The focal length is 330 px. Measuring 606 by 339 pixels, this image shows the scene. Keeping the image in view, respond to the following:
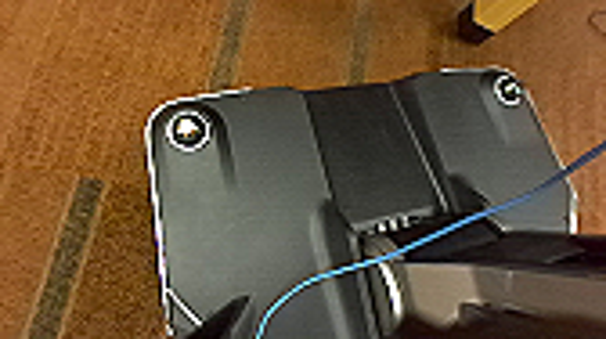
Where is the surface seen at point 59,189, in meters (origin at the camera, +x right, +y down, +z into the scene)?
(-0.470, 0.038, 0.632)

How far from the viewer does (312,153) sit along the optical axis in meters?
0.457

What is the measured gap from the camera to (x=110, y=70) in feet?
2.281

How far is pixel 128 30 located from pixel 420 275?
76.0cm

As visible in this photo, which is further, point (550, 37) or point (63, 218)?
point (550, 37)

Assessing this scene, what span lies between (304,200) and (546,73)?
1002 mm

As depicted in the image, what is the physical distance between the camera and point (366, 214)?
1.539 ft

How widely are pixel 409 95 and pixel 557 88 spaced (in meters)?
0.775

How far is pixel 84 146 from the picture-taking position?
655 mm

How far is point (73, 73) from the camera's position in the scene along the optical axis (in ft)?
2.223

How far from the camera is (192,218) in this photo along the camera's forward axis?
0.407 meters

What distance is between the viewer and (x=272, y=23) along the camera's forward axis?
808mm

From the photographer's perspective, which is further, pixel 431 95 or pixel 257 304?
pixel 431 95

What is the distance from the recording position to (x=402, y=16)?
911 mm

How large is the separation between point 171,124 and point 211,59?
1.262ft

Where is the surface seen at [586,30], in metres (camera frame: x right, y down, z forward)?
(0.939, -0.462, 1.082)

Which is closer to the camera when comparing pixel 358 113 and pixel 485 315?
pixel 485 315

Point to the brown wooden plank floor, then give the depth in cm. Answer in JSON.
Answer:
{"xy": [81, 99], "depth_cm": 67.1}
